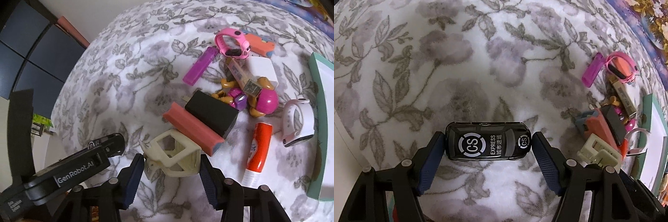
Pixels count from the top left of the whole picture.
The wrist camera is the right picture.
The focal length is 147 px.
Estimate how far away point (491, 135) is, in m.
0.10
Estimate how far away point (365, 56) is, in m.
0.15
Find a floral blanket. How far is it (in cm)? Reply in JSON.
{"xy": [464, 39], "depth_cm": 16.7}
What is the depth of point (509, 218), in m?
0.12
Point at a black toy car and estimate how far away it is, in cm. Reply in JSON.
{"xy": [488, 141], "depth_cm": 10.2}
